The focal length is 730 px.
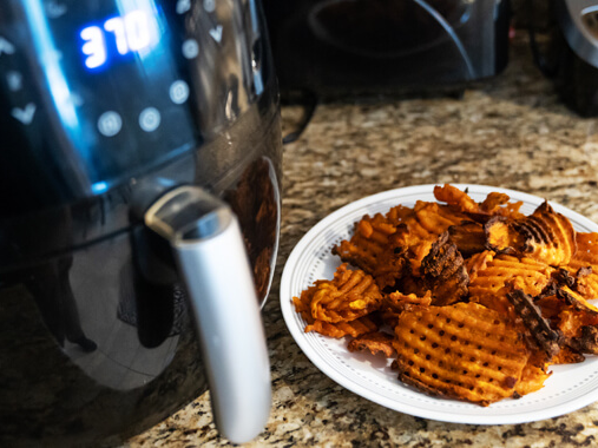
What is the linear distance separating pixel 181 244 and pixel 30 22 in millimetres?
138

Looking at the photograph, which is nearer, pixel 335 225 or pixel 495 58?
pixel 335 225

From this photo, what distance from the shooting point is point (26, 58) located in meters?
0.37

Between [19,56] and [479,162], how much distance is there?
29.0 inches

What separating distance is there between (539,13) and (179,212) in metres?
1.05

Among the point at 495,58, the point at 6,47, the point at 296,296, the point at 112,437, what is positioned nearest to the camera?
the point at 6,47

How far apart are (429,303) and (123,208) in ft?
1.09

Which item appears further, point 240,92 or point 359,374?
point 359,374

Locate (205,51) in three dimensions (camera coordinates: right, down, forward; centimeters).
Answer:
(-6, -11, 45)

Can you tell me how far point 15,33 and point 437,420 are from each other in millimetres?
428

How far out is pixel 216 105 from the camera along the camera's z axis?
0.46 metres

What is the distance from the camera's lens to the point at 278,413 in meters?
0.65

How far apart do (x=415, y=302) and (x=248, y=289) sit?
0.27m

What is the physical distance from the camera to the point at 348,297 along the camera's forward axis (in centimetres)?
68

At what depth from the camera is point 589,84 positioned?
1018 mm

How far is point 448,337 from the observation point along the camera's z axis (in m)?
0.61

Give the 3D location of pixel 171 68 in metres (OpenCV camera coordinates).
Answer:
(-0.07, -0.09, 0.43)

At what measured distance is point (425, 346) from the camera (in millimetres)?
614

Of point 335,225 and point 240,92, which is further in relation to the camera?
point 335,225

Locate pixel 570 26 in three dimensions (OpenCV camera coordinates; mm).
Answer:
(373, -272, 1016)

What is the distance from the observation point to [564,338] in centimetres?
61

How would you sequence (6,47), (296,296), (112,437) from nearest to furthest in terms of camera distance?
(6,47)
(112,437)
(296,296)

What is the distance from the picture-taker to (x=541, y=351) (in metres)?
0.61
